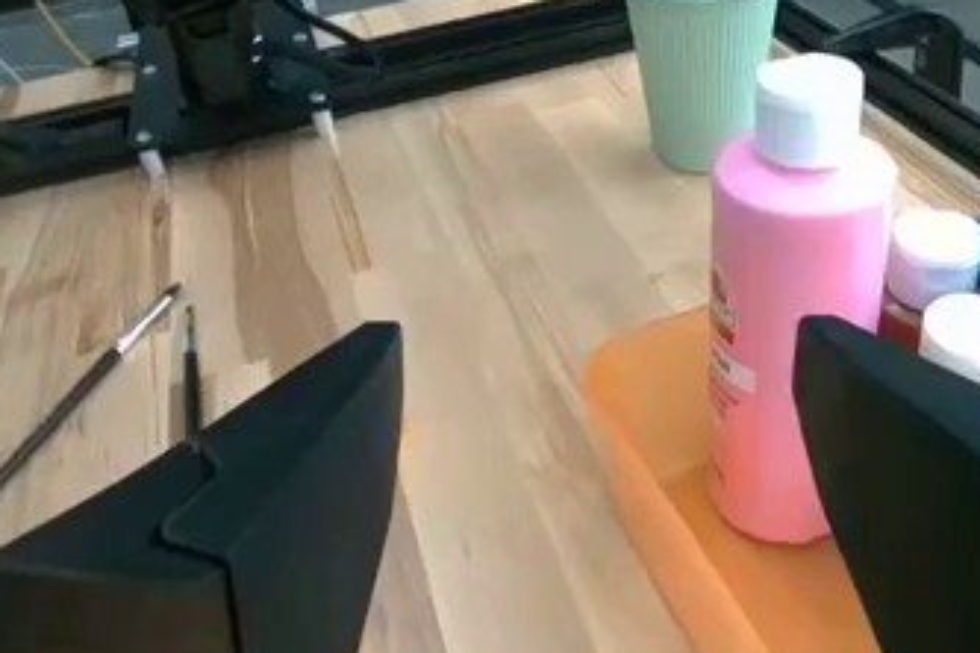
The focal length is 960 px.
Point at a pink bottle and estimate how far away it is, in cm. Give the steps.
Position in the image: (804, 175)
Opposite edges: (714, 287), (877, 308)
Apparent size = sqrt((877 - 714)**2 + (308 - 287)**2) = 164 px
Real size ~ 4.5 cm
Depth = focal length * real size / apparent size = 960 * 4.5 / 164 = 26.3 cm
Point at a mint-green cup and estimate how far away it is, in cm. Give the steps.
Position in the image: (704, 36)
Opposite edges: (640, 57), (766, 57)
Apparent size = 766 - 640 = 126 px
Real size ~ 6.4 cm
Depth = focal length * real size / apparent size = 960 * 6.4 / 126 = 48.8 cm
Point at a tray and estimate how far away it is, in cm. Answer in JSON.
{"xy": [746, 630], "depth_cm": 22.5}
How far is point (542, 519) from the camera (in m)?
0.339
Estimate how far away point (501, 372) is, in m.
0.405
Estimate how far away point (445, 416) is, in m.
0.386
